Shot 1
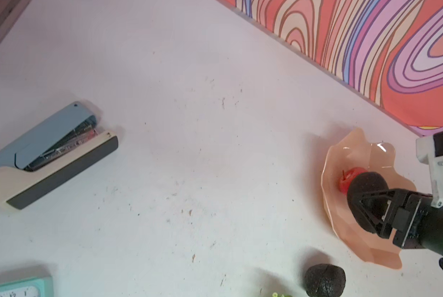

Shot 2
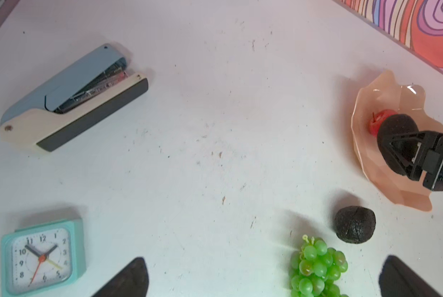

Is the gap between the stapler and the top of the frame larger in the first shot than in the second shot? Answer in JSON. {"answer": "yes"}
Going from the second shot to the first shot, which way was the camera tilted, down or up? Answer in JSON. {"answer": "up"}
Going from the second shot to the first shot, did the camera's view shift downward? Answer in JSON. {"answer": "no"}
